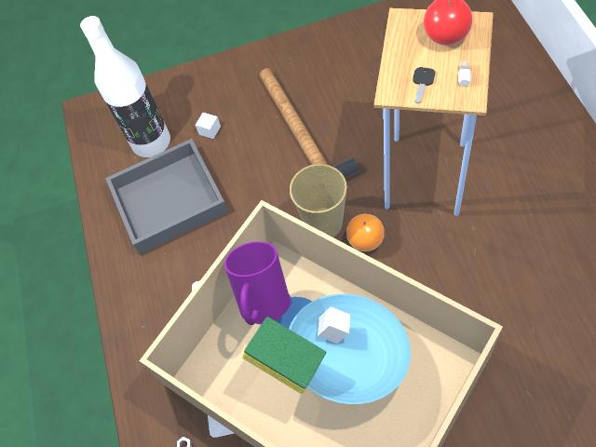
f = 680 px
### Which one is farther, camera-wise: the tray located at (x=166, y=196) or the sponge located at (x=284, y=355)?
That's the tray.

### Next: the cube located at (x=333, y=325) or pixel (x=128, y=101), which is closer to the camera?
The cube located at (x=333, y=325) is the nearer one.

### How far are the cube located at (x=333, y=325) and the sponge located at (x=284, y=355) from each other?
9 centimetres

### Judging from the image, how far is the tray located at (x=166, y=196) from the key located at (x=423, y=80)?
I get 53 centimetres.

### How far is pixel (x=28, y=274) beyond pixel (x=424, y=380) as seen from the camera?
Pixel (x=28, y=274) is 120 centimetres farther back.

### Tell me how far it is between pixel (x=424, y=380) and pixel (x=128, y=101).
Around 65 centimetres, point to point.

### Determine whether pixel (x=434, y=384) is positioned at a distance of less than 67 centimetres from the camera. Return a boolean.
false

